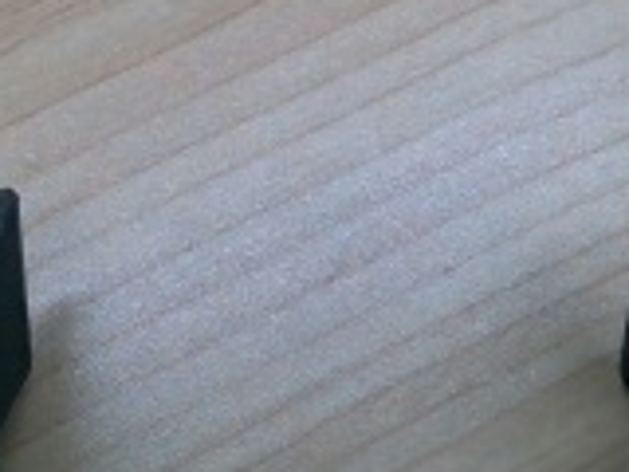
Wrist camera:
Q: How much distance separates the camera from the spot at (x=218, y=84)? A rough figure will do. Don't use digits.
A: Five inches
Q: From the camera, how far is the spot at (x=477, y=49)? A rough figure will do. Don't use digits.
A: Five inches
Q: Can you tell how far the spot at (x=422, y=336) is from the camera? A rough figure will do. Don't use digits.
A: Four inches
